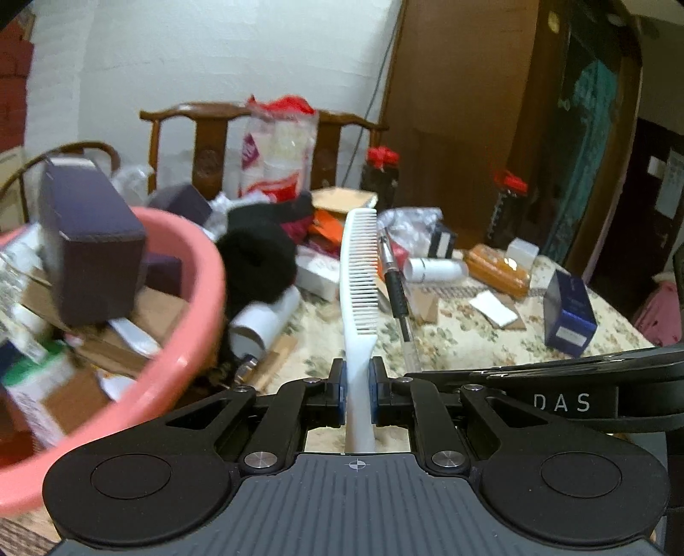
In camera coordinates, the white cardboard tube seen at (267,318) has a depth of 11.3 in.
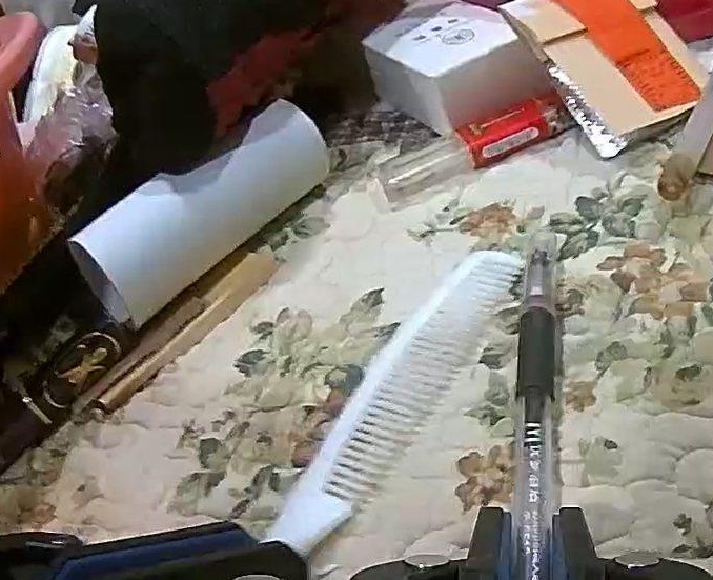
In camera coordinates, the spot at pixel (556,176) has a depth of 10.6 in.
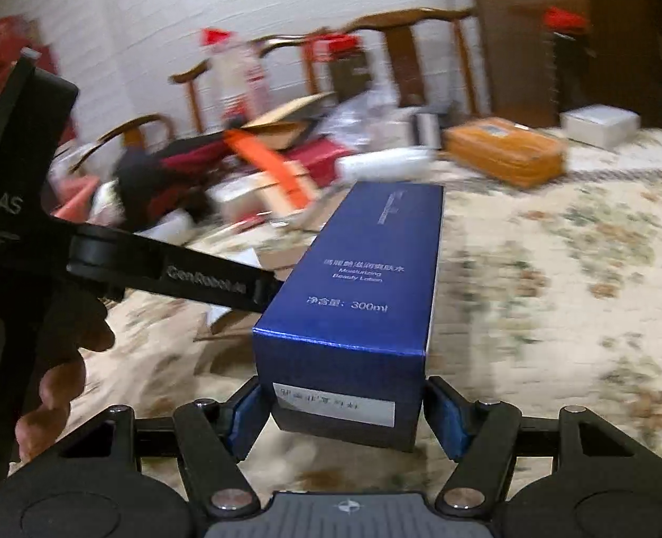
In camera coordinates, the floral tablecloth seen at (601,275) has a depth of 8.6 in.
